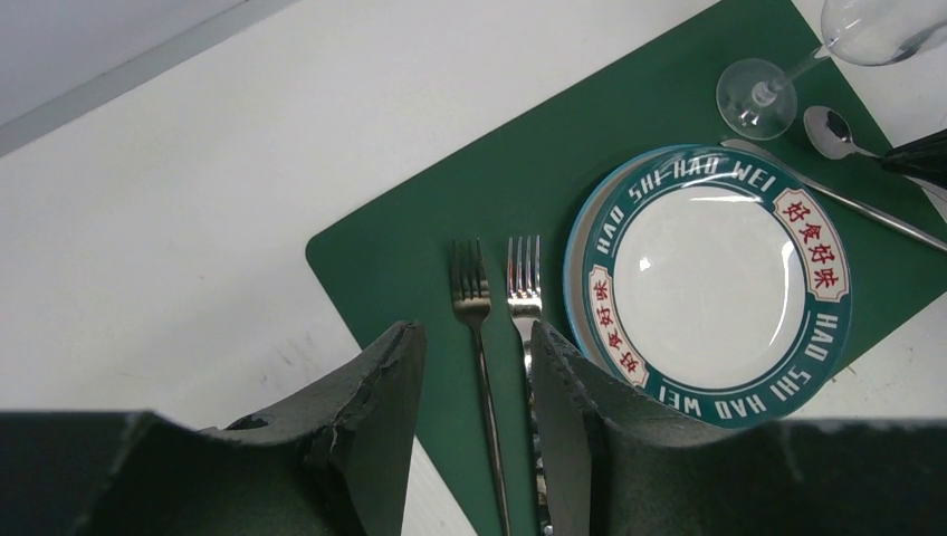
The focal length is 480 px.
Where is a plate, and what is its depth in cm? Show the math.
Pixel: (708, 279)
Edge pixels: (579, 214), (843, 346)
Size in pixels = sqrt((843 - 579)^2 + (346 - 214)^2) = 295 px
Physical size ≈ 21.1 cm
Depth = focal length * physical size / size in pixels = 480 * 21.1 / 295 = 34.3 cm
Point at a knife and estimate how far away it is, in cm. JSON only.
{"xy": [876, 214], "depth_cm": 37.2}
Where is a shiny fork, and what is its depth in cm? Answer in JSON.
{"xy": [524, 273], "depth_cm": 34.9}
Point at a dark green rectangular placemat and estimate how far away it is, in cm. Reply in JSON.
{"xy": [507, 189], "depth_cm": 35.7}
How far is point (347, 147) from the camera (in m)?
0.35
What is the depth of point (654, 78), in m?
0.37
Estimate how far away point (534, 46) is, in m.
0.37
